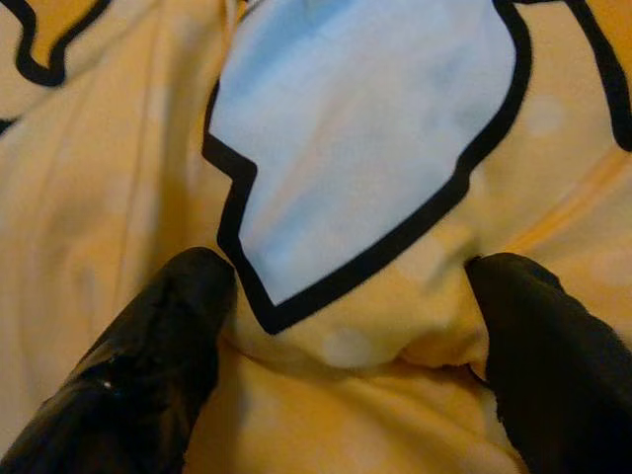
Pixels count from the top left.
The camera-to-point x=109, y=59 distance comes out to 0.112 m.
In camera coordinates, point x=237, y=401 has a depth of 0.096 m.
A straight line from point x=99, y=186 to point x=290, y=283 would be 0.053 m long.
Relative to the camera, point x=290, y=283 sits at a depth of 0.090 m.
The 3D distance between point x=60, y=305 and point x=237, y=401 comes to 0.048 m.
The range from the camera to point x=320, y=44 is 0.098 m.
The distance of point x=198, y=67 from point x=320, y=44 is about 0.036 m.
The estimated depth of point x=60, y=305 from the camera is 0.094 m.
